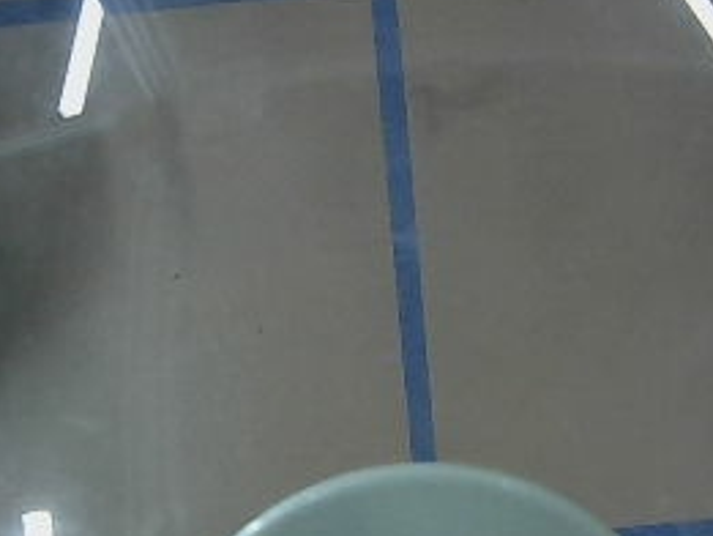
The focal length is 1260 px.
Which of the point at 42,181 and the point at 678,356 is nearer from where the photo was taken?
the point at 42,181

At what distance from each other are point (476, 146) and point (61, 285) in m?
0.16

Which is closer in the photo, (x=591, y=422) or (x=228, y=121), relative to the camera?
(x=228, y=121)

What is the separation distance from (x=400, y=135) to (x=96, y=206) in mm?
118

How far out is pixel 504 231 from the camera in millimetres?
496

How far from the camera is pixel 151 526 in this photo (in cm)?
45.4

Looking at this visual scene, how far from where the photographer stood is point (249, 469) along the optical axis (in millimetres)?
513

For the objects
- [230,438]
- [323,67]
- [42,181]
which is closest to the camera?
[42,181]

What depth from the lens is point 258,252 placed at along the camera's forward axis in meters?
0.50

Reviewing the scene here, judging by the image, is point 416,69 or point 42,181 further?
point 416,69

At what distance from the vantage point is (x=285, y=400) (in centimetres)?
51.3

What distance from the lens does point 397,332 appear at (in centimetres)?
50.7

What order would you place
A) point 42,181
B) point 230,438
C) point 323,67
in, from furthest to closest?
point 230,438 → point 323,67 → point 42,181

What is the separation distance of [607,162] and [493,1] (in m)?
0.07

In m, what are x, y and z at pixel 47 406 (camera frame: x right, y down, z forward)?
(-0.111, 0.050, 0.454)

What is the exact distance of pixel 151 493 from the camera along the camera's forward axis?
1.497 ft

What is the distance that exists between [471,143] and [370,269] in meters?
0.06

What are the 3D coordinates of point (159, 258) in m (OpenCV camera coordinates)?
(-0.076, -0.004, 0.486)

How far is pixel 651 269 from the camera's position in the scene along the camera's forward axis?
1.626ft

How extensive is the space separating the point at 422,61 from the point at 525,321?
0.11 m

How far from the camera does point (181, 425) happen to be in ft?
1.61

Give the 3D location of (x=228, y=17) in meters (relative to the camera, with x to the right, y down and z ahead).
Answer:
(-0.048, -0.094, 0.474)

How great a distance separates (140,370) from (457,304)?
12.7 cm
